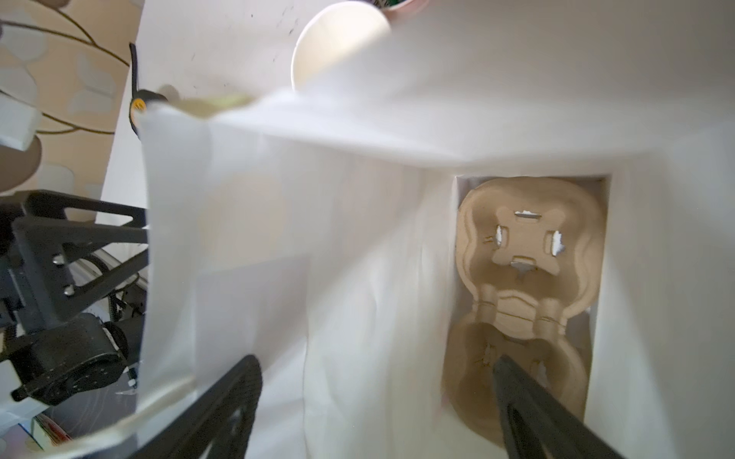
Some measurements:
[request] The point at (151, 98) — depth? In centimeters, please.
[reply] 39 cm.
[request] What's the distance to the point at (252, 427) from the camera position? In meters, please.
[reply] 0.09 m.
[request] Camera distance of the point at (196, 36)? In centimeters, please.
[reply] 41 cm.
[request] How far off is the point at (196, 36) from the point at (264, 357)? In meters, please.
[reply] 0.51 m.
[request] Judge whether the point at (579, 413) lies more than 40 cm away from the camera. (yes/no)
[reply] No.
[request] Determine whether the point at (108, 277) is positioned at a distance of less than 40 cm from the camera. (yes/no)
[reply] Yes.
